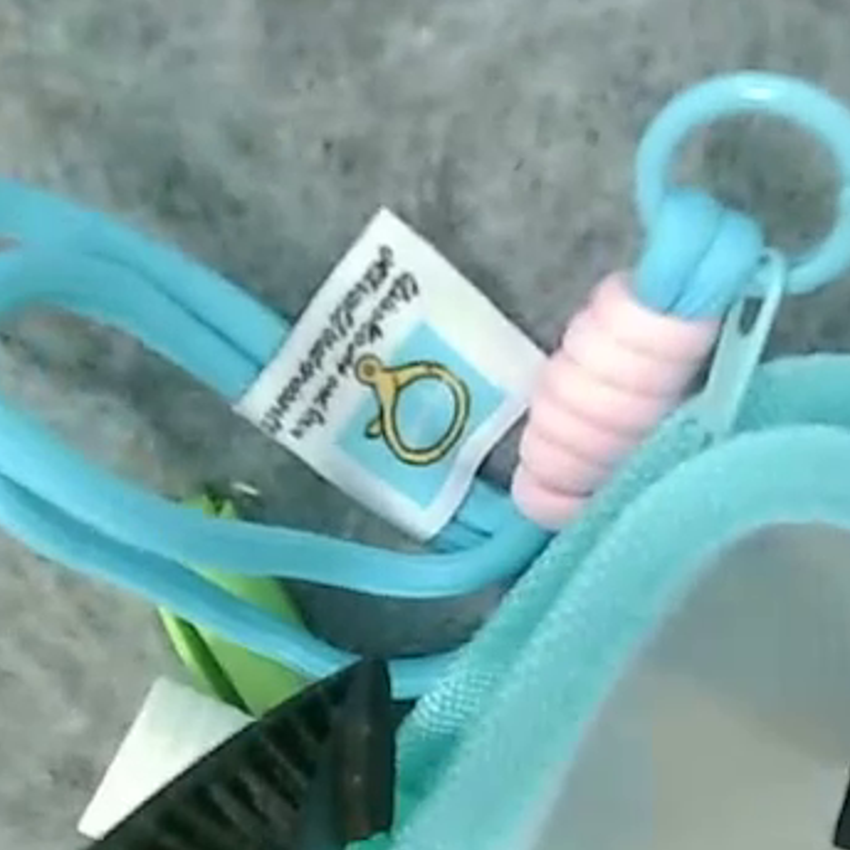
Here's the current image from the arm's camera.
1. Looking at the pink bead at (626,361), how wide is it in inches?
About 0.5 in
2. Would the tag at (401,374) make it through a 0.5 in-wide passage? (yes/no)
No
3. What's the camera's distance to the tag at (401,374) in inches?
About 5.0 in
